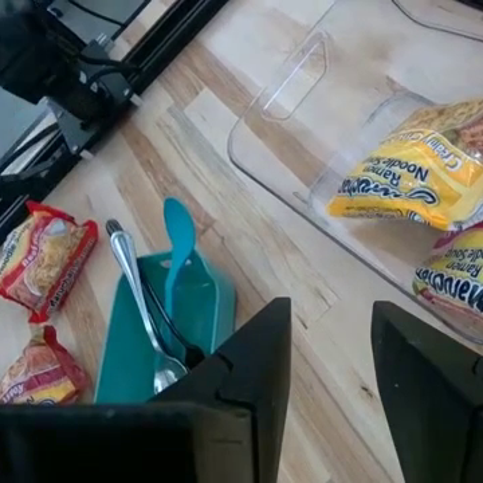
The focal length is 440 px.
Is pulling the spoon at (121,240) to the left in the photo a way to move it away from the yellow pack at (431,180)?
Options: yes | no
yes
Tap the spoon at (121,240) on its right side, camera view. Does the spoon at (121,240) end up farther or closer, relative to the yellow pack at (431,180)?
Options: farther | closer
farther
